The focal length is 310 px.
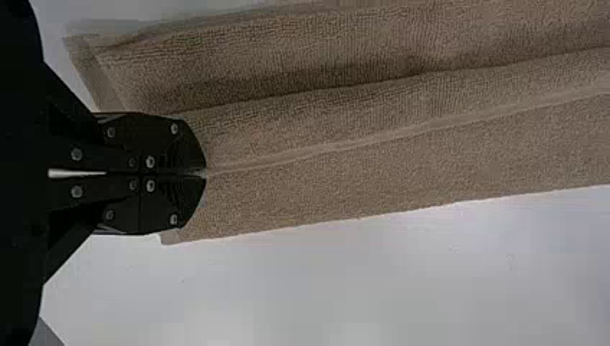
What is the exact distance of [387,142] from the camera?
0.797ft

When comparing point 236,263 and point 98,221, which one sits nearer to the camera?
point 98,221

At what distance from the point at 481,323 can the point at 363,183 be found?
1.094 feet

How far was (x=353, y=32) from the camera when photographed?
7.82 inches

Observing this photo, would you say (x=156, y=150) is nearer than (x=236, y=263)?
Yes

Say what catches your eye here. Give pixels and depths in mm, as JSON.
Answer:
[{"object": "brown towel", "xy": [403, 163], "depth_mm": 255}]

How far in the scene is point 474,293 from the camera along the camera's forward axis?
1.259ft

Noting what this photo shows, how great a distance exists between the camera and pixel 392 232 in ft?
0.97

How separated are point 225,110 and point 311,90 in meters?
0.06

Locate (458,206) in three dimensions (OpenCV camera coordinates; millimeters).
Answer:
(136, 32, 286)

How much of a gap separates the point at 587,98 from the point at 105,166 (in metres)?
0.33

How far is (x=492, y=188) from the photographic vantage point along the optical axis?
0.28 m

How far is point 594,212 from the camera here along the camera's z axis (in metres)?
0.32

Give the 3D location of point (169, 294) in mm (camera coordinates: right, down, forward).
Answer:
(-139, 121, 306)

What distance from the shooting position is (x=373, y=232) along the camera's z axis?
0.29m

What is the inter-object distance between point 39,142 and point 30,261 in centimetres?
3.4

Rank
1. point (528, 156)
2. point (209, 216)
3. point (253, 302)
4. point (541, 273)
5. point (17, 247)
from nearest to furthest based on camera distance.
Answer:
point (17, 247) < point (209, 216) < point (528, 156) < point (253, 302) < point (541, 273)

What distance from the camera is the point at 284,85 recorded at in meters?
0.21
